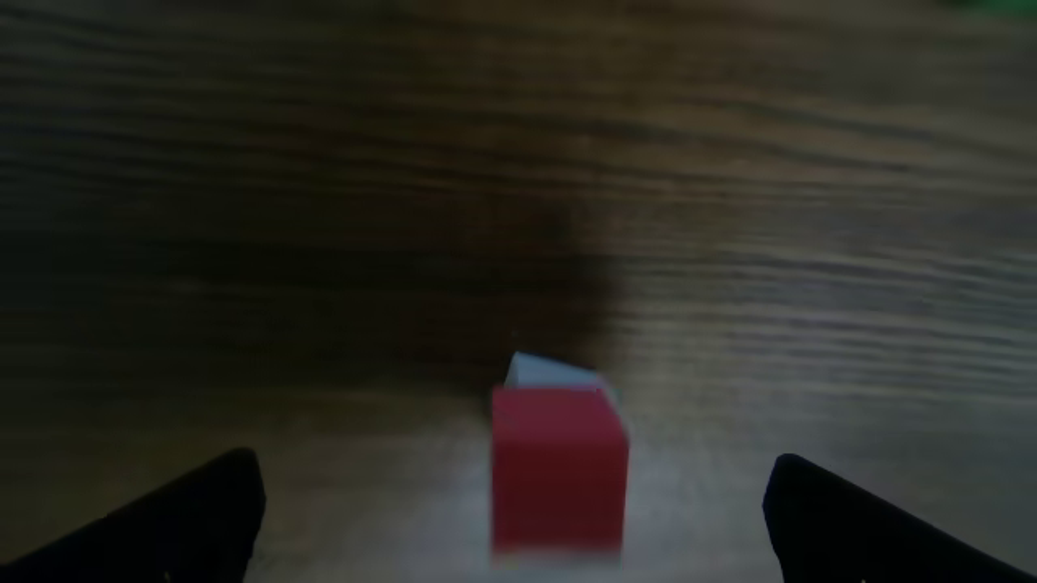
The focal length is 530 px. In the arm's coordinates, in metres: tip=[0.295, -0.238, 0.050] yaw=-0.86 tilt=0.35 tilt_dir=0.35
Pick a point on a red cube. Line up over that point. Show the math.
Red cube: at (559, 436)
Going straight down, the gripper lands at: (508, 487)
Offset right in the image: about 0.009 m
Offset up in the image: about 0.009 m
Image right, in the arm's axes = (cos(yaw), sin(yaw)) = (cos(-0.86), sin(-0.86)) = (0.652, -0.758)
Image up, in the arm's axes = (-sin(yaw), cos(yaw)) = (0.758, 0.652)
Move = offset right * image right + offset up * image up = 0.009 * (0.652, -0.758) + 0.009 * (0.758, 0.652) = (0.013, -0.001) m
New position = tip + move = (0.295, -0.238) + (0.013, -0.001) = (0.308, -0.239) m
Distance to move = sqrt(0.013^2 + (-0.001)^2) = 0.013 m
Lined up before the move (within 0.02 m)? 0.013 < 0.02, so yes
